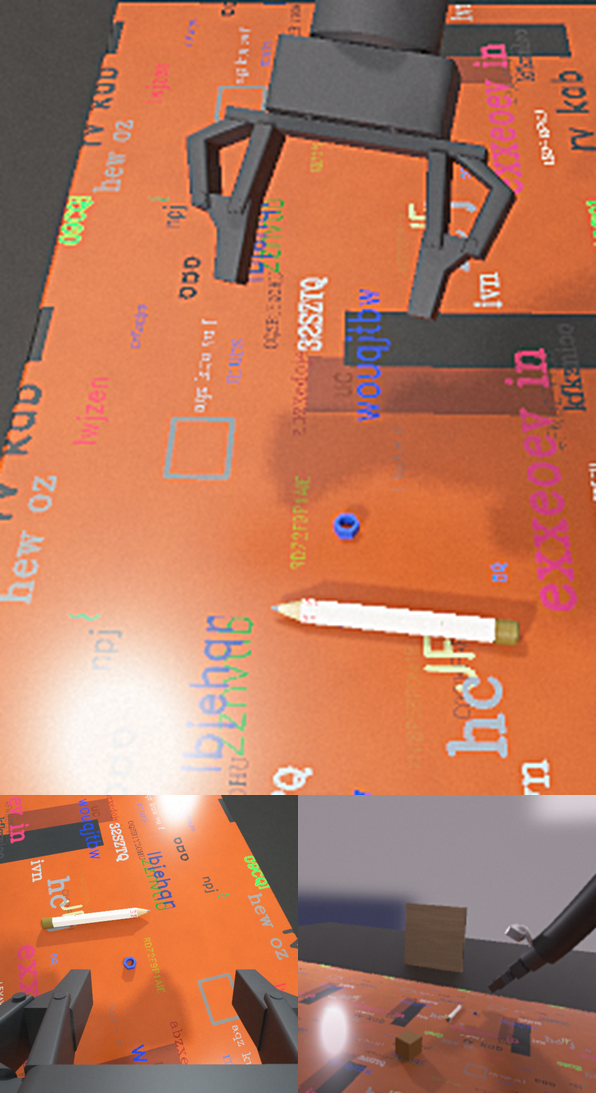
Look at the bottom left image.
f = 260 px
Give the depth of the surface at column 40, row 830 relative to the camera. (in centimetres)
29.0
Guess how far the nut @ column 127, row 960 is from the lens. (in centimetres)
22.7
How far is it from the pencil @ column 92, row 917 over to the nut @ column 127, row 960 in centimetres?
5.0
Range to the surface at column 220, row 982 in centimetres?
22.3
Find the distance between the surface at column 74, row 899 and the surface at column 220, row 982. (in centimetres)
15.5
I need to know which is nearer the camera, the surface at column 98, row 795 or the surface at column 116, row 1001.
surface at column 116, row 1001
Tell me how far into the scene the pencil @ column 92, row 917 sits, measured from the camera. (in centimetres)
23.6
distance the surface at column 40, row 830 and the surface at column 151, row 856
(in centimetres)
12.8
